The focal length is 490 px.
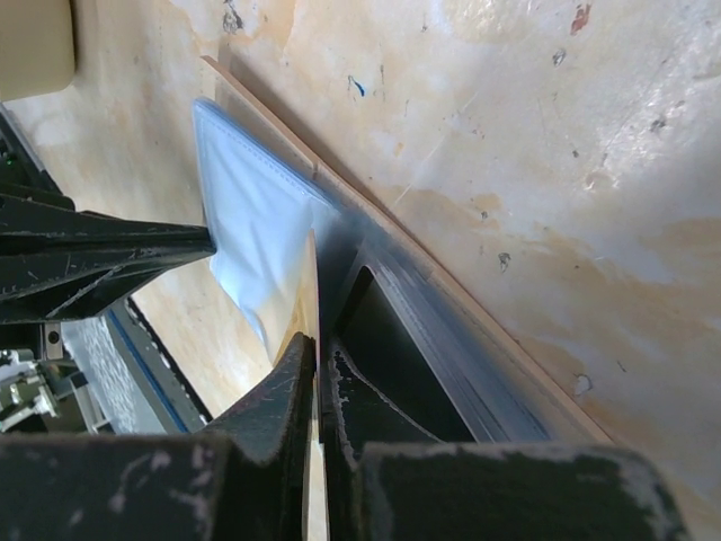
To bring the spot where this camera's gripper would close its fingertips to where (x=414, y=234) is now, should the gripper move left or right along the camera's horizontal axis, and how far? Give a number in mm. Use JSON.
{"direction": "right", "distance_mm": 26}

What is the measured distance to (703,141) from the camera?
73 millimetres

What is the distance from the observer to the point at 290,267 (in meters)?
0.155

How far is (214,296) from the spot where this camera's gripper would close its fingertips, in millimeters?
114

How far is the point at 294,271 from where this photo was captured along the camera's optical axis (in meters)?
0.154

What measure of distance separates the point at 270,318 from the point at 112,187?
0.650 ft

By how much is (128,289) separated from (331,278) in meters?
0.125

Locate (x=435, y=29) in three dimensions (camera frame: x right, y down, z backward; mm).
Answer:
(15, -48, -98)

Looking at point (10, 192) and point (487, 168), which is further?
point (10, 192)

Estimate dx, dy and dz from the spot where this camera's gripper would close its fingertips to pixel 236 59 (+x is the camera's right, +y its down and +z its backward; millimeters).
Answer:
(-27, -89, -4)

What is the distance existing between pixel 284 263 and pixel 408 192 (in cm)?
5.4

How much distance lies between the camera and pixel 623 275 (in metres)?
0.089

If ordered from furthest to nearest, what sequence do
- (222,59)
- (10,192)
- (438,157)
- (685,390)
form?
1. (10,192)
2. (222,59)
3. (438,157)
4. (685,390)

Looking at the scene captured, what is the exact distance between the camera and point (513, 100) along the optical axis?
0.301ft

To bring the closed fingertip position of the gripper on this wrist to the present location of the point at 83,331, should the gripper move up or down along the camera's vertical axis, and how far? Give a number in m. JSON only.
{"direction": "down", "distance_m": 0.064}

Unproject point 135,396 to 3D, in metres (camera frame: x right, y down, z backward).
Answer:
(-0.243, 0.136, -0.510)

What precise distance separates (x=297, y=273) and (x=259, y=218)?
22 millimetres

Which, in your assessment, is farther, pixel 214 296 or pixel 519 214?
pixel 214 296

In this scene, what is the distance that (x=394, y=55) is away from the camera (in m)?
0.107

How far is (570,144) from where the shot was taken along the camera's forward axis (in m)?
0.087

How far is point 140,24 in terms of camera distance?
7.61 inches

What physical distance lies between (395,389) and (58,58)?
0.836 ft

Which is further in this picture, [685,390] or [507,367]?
[507,367]

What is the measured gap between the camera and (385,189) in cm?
12.5

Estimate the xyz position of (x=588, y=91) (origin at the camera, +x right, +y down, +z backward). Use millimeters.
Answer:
(37, -29, -82)

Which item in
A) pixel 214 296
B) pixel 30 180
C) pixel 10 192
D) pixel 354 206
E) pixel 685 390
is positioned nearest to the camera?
pixel 685 390
